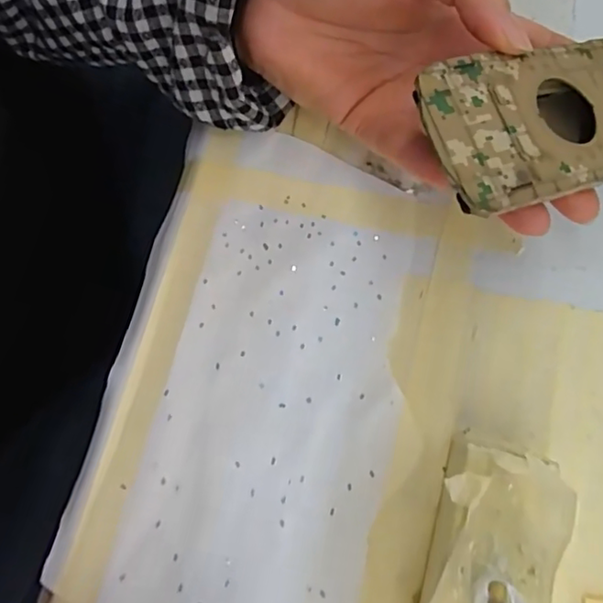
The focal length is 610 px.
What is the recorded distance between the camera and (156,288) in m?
0.258

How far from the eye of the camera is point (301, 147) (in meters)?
0.254

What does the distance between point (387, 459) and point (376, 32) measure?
158 millimetres

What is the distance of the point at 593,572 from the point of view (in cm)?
22.4

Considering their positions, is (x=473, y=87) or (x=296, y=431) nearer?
(x=473, y=87)

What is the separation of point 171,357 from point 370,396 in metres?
0.078

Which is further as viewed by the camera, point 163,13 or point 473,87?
point 163,13

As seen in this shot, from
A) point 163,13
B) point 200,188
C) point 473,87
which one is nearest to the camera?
point 473,87

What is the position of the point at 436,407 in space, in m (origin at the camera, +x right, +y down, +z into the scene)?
(0.051, 0.036, 0.235)

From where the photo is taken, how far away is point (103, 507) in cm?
24.3

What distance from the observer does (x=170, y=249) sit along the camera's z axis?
258 mm

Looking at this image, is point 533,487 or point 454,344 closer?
point 533,487

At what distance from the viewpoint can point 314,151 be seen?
0.253 m

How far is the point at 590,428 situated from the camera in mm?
231

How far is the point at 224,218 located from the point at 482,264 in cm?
10.7

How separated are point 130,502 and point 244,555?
0.145ft

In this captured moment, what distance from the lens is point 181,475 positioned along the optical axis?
9.58 inches

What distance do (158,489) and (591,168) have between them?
187mm

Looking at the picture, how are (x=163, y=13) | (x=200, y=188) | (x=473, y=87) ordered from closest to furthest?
(x=473, y=87) → (x=163, y=13) → (x=200, y=188)

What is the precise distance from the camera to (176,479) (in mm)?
243

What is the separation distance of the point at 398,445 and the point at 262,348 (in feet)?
0.201

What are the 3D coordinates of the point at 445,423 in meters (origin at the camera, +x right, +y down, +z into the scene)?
(0.054, 0.042, 0.234)

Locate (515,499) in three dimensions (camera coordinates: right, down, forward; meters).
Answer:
(0.066, 0.057, 0.198)
